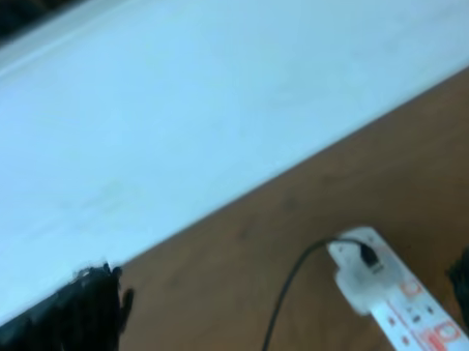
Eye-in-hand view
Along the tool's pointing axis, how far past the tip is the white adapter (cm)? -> 20 centimetres
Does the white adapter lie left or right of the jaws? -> right
